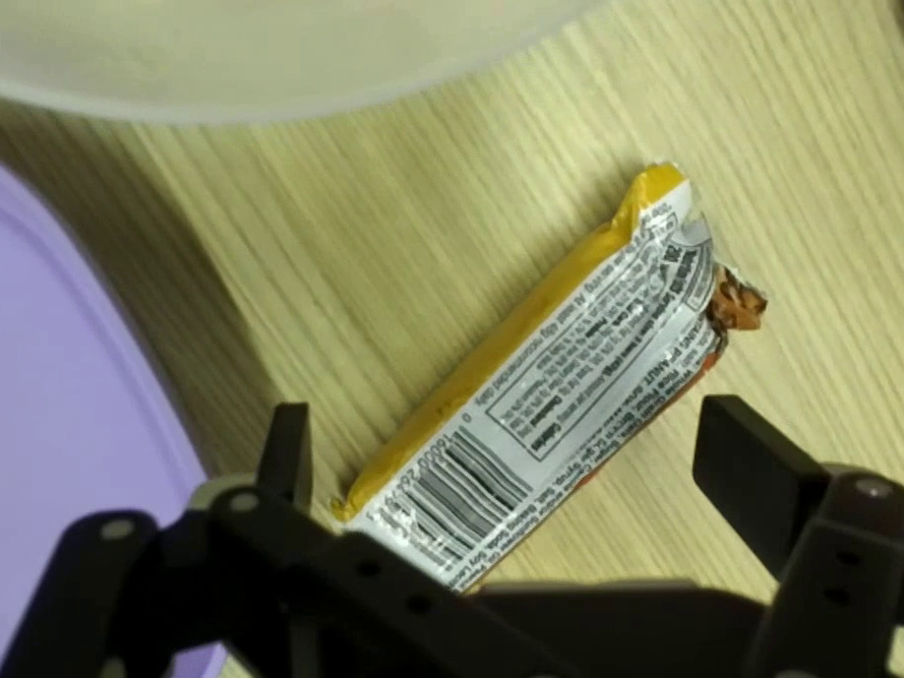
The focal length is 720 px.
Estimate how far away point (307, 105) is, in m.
0.098
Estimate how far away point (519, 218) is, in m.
0.190
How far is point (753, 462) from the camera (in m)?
0.134
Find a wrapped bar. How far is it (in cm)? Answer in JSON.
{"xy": [540, 400], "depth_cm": 17.4}
